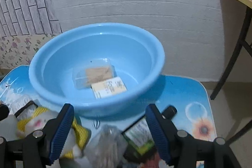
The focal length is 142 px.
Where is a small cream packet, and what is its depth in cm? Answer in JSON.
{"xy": [109, 89], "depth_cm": 26.7}
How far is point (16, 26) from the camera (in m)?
0.845
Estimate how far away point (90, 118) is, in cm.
24.9
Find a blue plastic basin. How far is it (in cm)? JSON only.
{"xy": [56, 51], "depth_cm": 31.0}
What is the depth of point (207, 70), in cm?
78.3
